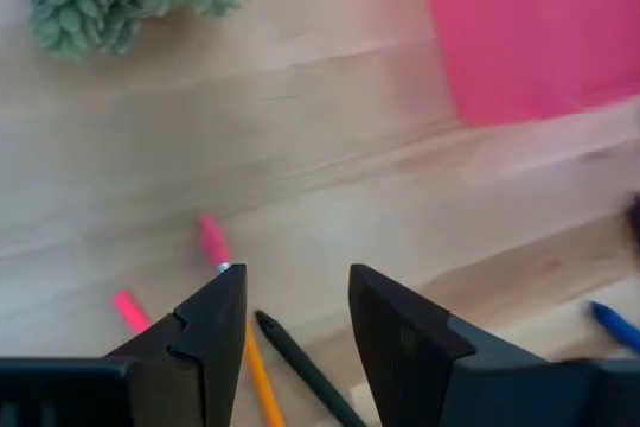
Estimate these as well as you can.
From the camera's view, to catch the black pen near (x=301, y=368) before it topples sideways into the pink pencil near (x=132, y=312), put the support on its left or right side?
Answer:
Left
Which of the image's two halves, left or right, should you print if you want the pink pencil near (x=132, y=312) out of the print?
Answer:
Right
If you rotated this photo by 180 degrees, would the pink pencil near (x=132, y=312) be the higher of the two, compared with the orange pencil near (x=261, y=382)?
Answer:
No
